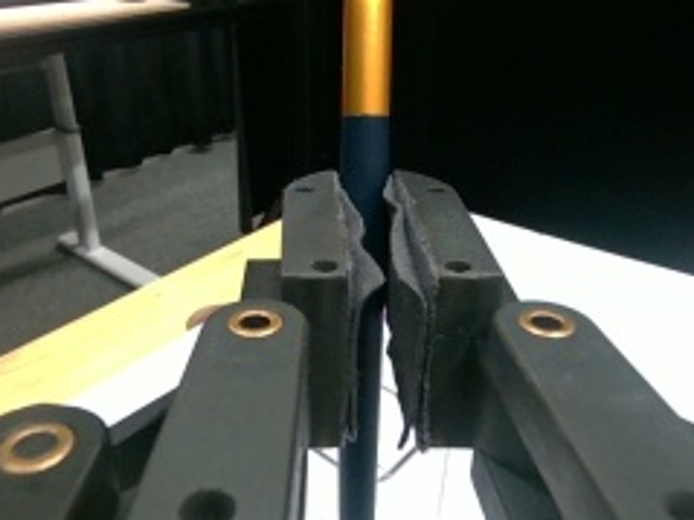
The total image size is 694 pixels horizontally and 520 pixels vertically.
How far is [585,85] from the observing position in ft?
2.69

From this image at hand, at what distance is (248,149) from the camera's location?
4.809 ft

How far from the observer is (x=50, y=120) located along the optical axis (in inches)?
77.39

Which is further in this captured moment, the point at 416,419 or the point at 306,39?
the point at 306,39

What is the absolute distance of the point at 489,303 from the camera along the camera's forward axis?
0.08 metres

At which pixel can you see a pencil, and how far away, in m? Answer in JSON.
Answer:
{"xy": [364, 123], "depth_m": 0.109}

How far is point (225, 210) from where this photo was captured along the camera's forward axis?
213.6 centimetres

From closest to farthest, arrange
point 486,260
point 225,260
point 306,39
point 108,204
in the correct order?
point 486,260
point 225,260
point 306,39
point 108,204

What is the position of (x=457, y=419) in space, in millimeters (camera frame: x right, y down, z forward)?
(15, 22, 89)

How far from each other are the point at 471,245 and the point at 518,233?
0.49m

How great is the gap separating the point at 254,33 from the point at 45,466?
1.39 meters

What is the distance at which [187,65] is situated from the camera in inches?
95.60

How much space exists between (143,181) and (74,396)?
2085 mm

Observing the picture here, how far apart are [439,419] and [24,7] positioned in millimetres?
1495

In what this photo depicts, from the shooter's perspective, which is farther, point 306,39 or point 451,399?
point 306,39

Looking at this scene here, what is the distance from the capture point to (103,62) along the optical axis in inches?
84.67

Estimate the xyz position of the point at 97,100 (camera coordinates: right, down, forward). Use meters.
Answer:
(-0.880, -0.563, 2.177)

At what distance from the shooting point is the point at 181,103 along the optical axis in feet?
8.10
